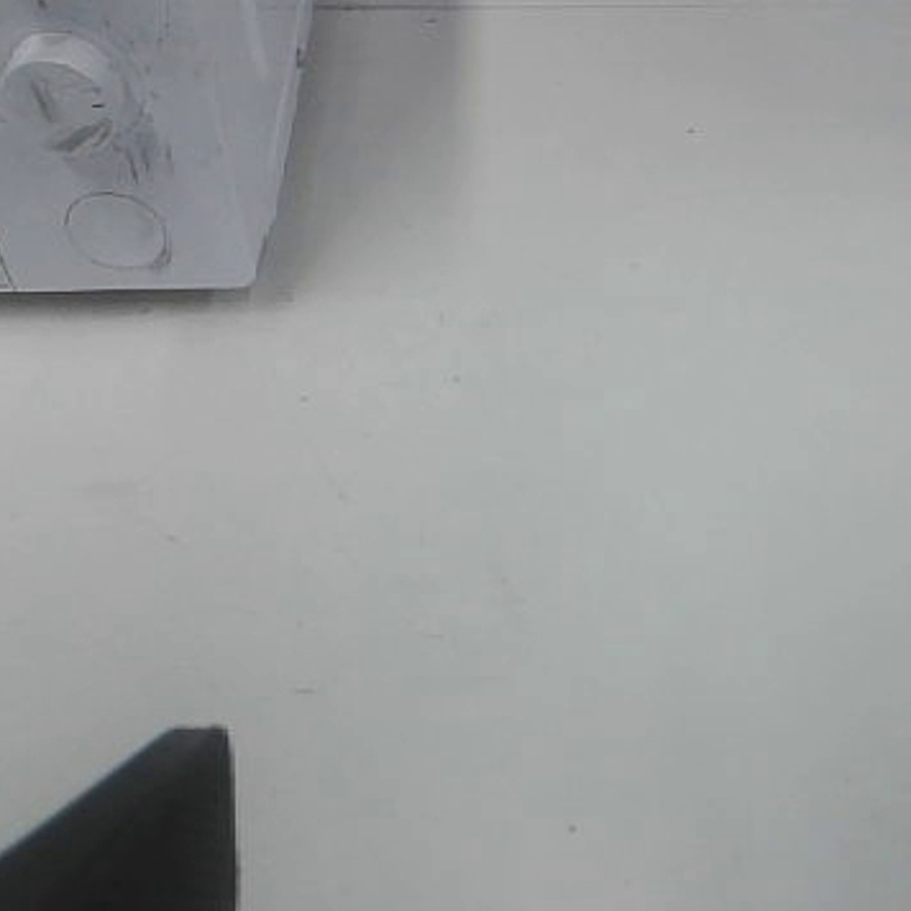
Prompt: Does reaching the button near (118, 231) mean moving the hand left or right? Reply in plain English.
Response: With respect to the fingers, the button near (118, 231) is located on the left.

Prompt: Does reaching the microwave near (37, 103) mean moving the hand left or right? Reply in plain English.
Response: With respect to the fingers, the microwave near (37, 103) is located on the left.

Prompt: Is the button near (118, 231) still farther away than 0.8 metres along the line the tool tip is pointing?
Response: No.

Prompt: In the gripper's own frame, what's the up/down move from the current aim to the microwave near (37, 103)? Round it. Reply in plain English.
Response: In the end effector frame, the vertical misalignment between the approach axis and the microwave near (37, 103) is 0.04 metres up.

